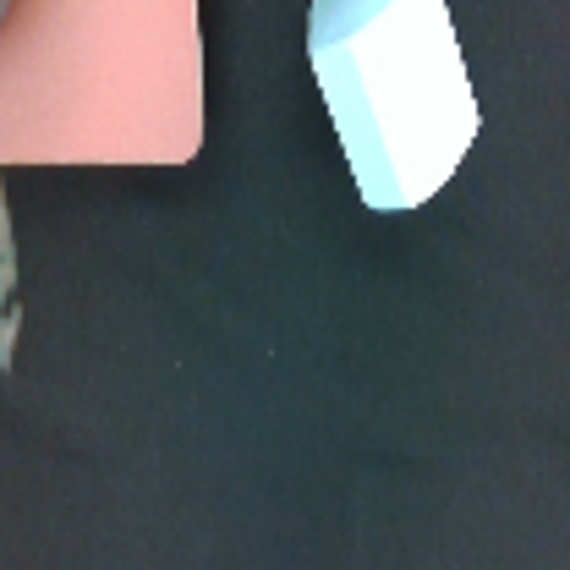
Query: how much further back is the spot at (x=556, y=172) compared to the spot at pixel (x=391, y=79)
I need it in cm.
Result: 6.3 centimetres.
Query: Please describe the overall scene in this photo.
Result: The photo shows a dark surface that is largely empty, with a few objects partly visible along the edges. A pink object with a rounded corner is at the upper left, and a white and pale blue angular object is at the top, right of centre. A sliver of a pale, patterned item also appears at the left edge.
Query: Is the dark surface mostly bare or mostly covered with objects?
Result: Mostly bare.
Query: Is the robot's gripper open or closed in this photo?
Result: The gripper is not clearly visible.
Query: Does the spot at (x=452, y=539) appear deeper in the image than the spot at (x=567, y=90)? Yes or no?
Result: Yes.
